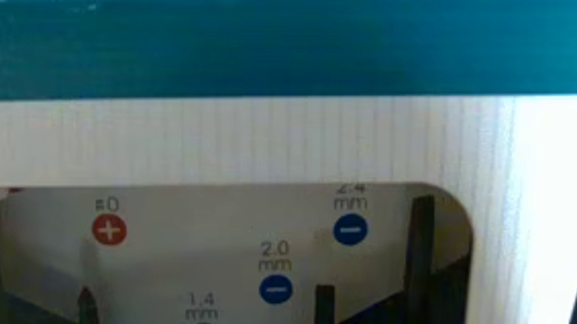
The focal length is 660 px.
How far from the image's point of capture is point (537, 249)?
0.065m

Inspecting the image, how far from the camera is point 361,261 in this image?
0.078 meters

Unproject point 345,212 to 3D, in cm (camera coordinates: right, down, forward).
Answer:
(0.6, 0.6, 7.8)

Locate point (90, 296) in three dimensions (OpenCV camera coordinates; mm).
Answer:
(-24, 16, 78)

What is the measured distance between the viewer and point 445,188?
63 millimetres

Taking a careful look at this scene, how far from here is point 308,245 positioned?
7.8 centimetres

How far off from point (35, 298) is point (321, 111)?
0.043 metres

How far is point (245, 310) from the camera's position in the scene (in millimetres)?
80

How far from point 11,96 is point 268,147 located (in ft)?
0.077

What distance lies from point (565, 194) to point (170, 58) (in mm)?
38

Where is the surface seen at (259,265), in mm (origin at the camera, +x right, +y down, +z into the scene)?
(-4, 13, 79)

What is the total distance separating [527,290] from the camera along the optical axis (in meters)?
0.066

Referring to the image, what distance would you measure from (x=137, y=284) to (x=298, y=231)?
0.021m

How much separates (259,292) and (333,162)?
0.025 meters

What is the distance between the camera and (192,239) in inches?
3.07

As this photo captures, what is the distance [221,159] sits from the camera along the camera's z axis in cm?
6.1

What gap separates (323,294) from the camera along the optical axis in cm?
7.9

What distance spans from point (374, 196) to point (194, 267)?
2.3 cm
